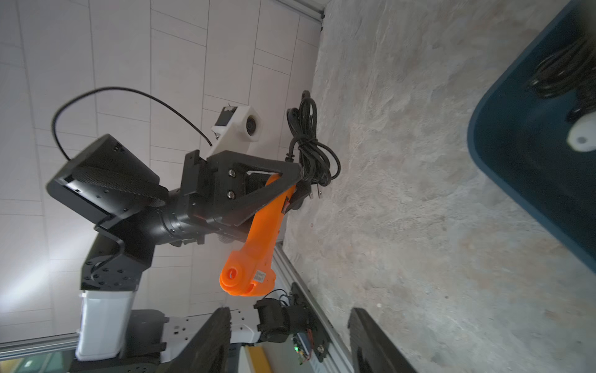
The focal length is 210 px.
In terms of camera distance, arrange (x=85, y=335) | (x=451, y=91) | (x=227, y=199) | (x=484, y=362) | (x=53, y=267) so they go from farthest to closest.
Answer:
(x=53, y=267) > (x=85, y=335) > (x=451, y=91) > (x=484, y=362) > (x=227, y=199)

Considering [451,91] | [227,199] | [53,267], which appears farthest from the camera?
[53,267]

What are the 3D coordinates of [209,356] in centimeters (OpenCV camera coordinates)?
(-2.7, 5.0, 7.0)

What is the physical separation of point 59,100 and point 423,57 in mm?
770

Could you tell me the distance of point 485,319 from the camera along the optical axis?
0.770 ft

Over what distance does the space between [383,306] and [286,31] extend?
0.732 meters

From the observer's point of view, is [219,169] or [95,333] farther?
[95,333]

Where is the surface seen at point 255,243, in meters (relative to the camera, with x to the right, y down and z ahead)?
(-0.030, 0.039, 0.191)

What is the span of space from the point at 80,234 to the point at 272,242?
0.708 m

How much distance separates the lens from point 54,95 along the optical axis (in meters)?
0.491

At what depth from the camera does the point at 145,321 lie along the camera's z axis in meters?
0.415

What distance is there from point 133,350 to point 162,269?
411 mm

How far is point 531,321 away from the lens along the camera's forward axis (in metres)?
0.203

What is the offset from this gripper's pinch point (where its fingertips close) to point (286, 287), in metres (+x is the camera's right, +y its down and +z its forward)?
(-0.009, 0.233, 0.613)

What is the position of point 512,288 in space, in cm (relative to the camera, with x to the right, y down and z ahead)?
(23.2, 8.8, 21.6)

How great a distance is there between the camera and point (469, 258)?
25.1 cm

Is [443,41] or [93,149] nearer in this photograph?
[93,149]

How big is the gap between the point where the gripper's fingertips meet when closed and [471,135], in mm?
226

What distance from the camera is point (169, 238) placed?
0.256 metres

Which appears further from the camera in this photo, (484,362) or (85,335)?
(85,335)

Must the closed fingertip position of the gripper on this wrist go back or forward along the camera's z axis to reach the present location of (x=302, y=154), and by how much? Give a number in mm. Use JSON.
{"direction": "forward", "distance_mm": 138}

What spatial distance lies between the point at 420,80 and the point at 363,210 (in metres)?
0.220

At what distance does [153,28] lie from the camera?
1.736 ft

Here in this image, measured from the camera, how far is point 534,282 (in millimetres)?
203

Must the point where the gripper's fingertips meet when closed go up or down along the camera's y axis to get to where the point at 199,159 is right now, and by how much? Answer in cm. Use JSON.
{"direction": "up", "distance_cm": 8.8}

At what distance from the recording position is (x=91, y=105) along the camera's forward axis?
1.716 ft

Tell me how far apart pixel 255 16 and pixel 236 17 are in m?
0.056
